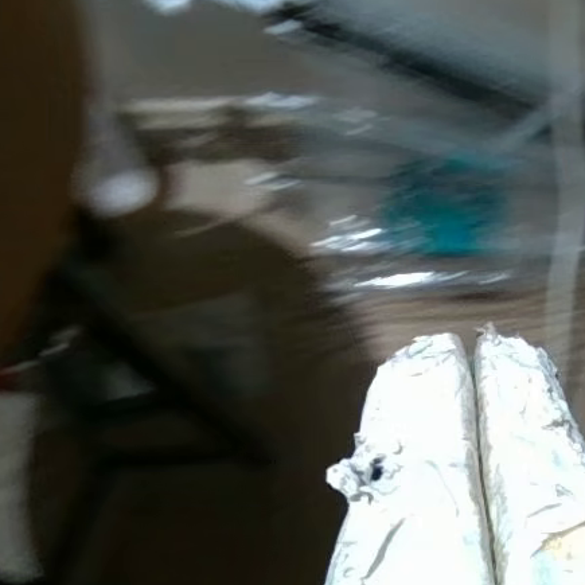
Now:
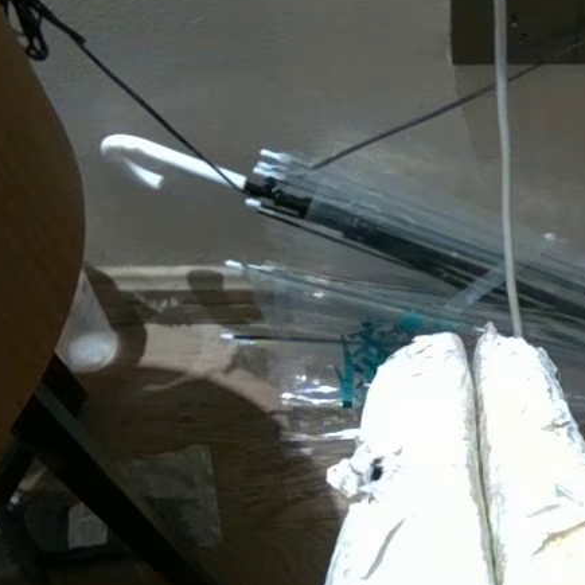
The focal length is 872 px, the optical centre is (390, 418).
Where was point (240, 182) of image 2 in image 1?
[272, 3]
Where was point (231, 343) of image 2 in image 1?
[268, 183]
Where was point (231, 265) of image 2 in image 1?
[266, 97]
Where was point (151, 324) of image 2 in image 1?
[182, 163]
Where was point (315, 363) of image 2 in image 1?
[358, 204]
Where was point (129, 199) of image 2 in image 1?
[150, 26]
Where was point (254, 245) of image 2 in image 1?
[290, 73]
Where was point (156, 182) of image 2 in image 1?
[175, 7]
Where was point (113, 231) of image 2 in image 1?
[137, 62]
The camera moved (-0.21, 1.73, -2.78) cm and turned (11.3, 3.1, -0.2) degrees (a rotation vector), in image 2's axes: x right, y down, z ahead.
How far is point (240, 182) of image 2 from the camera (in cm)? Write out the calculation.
In image 1: (272, 3)
Lens distortion: small
Without the rotation = (272, 3) rotated by (-11.3, -3.1, 0.2) degrees = (234, 195)
Disparity in y = 195 - 182 = 13 px
Pixels from centre = 195 - 418 = -223 px
Depth = (focal length * move down - pixels from centre * move ahead) / disparity = (872 * 1.73 - (-223) * (-2.78)) / 13 = (1508.56 - 619.94) / 13 = 888.62 / 13 = 68.4 cm
